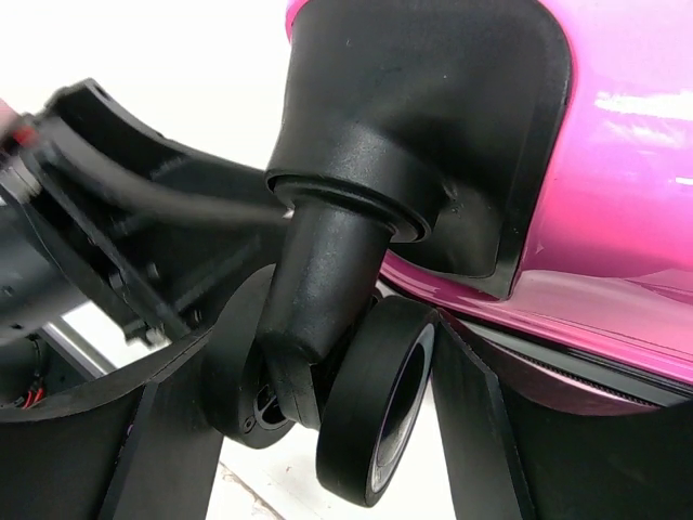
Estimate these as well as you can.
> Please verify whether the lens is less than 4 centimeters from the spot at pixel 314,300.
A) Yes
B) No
B
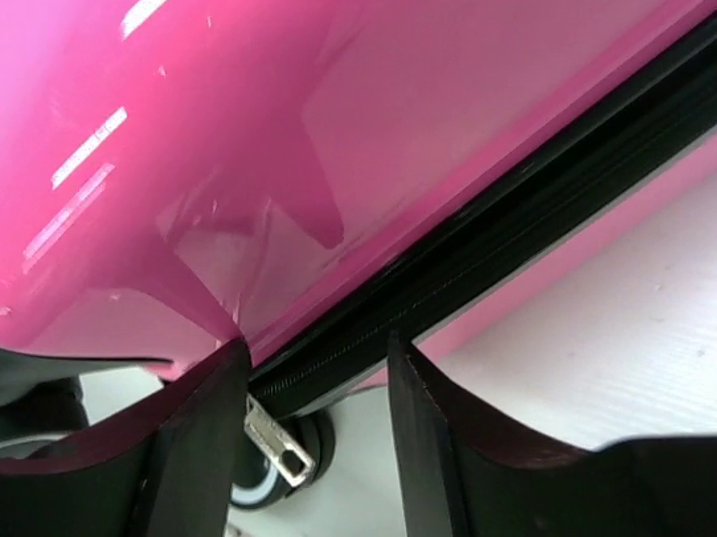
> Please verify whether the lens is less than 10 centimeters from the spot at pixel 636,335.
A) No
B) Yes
A
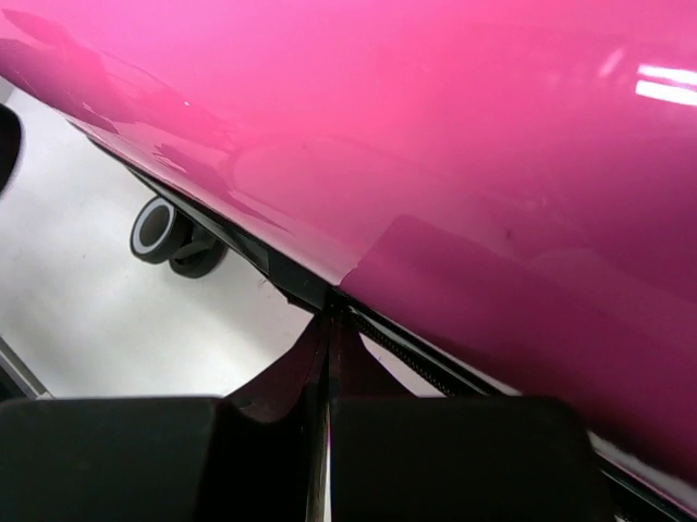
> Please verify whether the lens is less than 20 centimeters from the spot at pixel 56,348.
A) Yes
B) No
B
